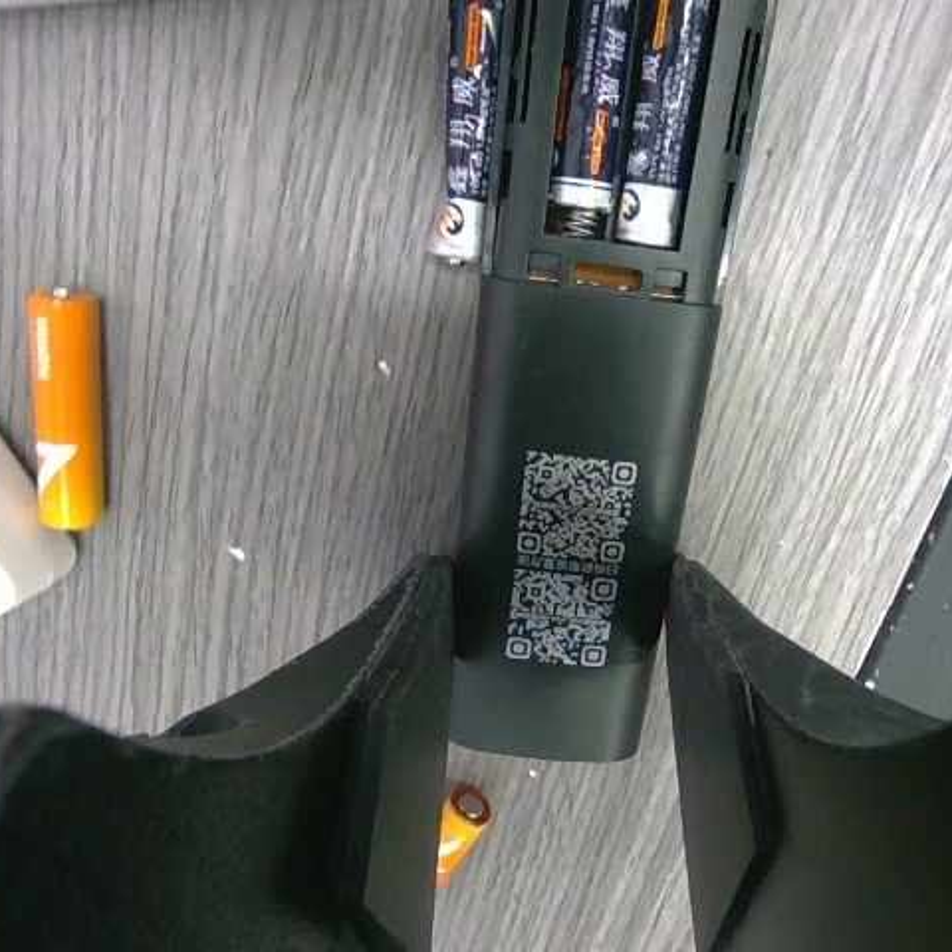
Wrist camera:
(1) Toward which side of the frame must the dark battery at (601,129) be moved to get to the orange battery at (64,316)? Say left or right.
Solution: left
(2) Which direction on screen, down or up, brings the white remote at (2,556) to the dark battery at (601,129)?
Solution: up
(3) If the robot picked up the white remote, would it need to carry it left or right to reach the dark battery at (601,129)?
Solution: right
(4) In the image, to move the white remote to the orange battery at (64,316), is the direction down or up?
Solution: up
